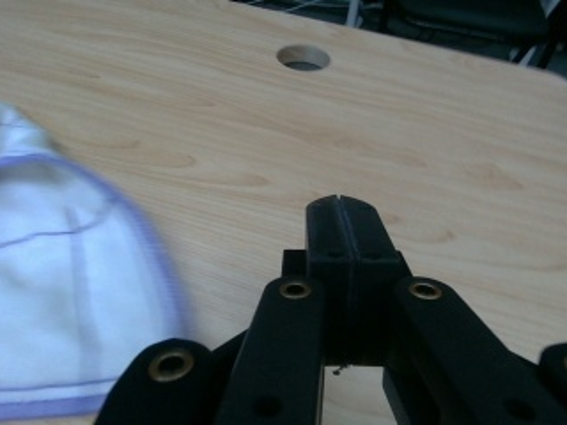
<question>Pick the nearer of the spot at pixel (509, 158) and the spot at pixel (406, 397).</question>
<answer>the spot at pixel (406, 397)</answer>
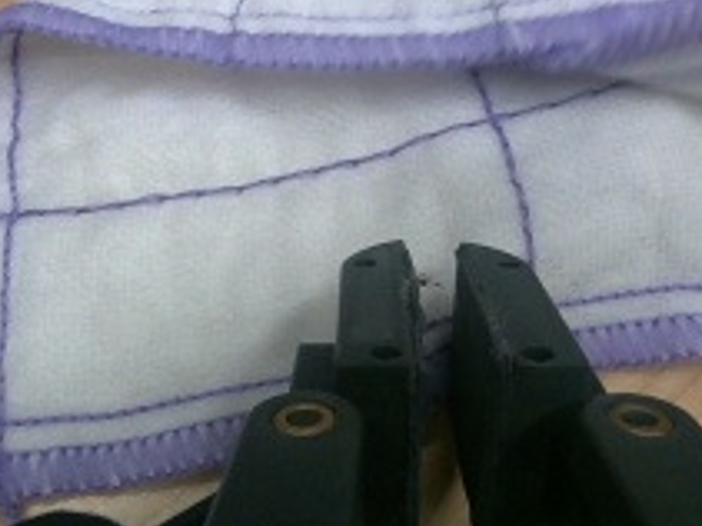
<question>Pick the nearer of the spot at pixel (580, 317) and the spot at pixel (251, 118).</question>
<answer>the spot at pixel (580, 317)</answer>
